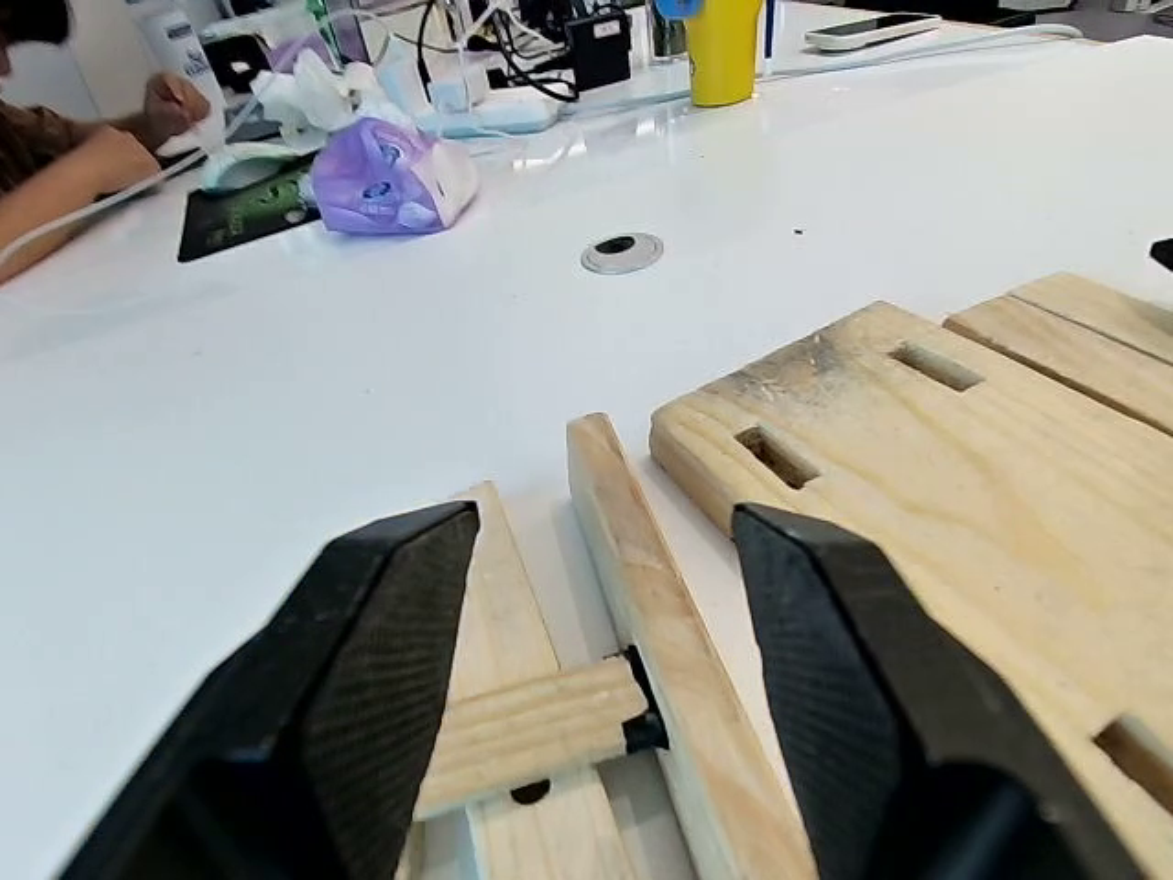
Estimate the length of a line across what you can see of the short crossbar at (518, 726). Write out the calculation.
Real span ≈ 2.7 cm
Opposite edges: (506, 685), (536, 781)
Span in the image = √((536 − 506)² + (781 − 685)²) = 101 px
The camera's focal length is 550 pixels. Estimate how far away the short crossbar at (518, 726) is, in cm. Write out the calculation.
Depth = focal length × real span ÷ span in the image = 550 × 2.7 ÷ 101 = 14.7 cm
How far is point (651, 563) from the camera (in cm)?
17.0
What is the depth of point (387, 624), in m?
0.068
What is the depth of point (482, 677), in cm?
17.4
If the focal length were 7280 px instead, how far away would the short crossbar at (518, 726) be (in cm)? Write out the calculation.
Depth = focal length × real span ÷ span in the image = 7280 × 2.7 ÷ 101 = 194.6 cm
